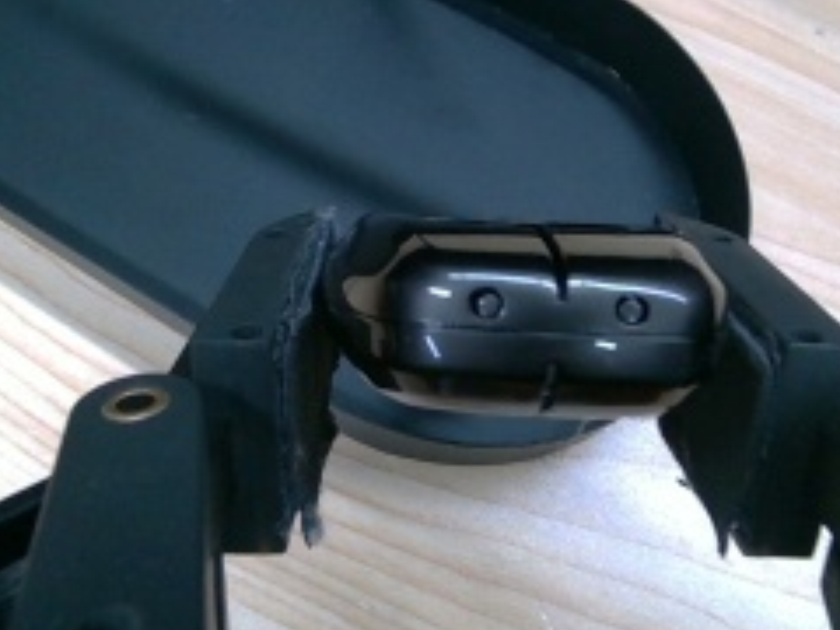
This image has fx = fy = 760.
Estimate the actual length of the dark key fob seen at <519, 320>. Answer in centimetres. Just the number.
4.1

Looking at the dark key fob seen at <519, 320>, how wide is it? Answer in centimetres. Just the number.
2.0

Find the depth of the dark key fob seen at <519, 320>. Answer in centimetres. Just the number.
8.0

